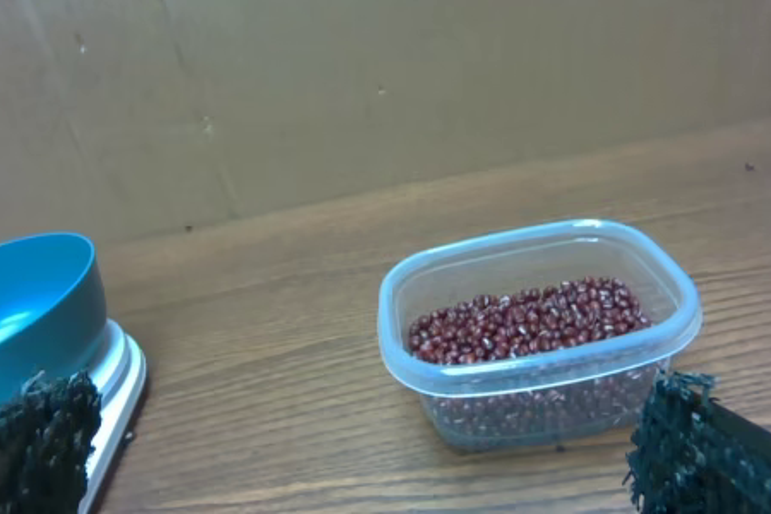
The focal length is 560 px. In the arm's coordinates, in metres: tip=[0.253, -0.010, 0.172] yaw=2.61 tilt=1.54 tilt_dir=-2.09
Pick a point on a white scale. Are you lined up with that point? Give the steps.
White scale: pixel (117, 365)
Spot straight below the gripper: below the picture
Gap right in the picture ≈ -0.209 m
Gap up in the picture ≈ 0.216 m
Picture right, in the arm's axes = (cos(yaw), sin(yaw)) = (cos(2.61), sin(2.61)) = (-0.862, 0.507)
Picture up, in the arm's axes = (-sin(yaw), cos(yaw)) = (-0.507, -0.862)
Move = gap right × picture right + gap up × picture up = -0.209 × (-0.862, 0.507) + 0.216 × (-0.507, -0.862) = (0.071, -0.292) m
New position = tip + move = (0.253, -0.010) + (0.071, -0.292) = (0.324, -0.302) m
Length of the move = √(0.071² + (-0.292)²) = 0.301 m
Lined up (within 0.02 m)? 0.301 ≥ 0.02, so no
